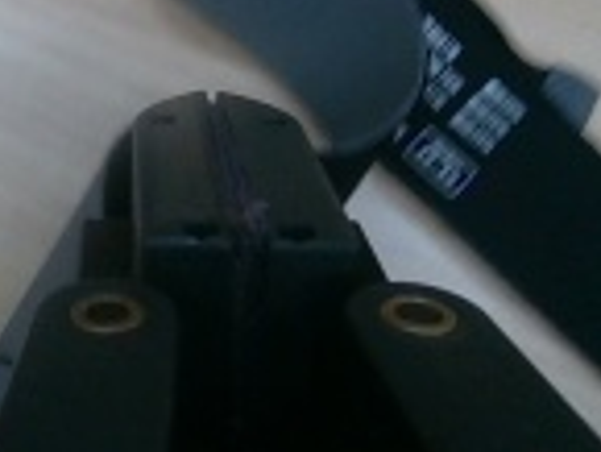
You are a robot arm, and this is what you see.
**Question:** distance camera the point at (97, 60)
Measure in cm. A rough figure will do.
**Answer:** roughly 15 cm

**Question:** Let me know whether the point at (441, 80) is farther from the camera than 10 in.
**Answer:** no

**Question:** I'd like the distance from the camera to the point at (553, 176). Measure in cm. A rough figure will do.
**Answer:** roughly 17 cm

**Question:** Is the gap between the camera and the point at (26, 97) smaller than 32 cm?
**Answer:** yes

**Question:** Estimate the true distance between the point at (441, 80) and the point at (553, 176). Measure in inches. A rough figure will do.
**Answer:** roughly 1 in

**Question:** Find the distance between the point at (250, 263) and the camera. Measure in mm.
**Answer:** roughly 81 mm

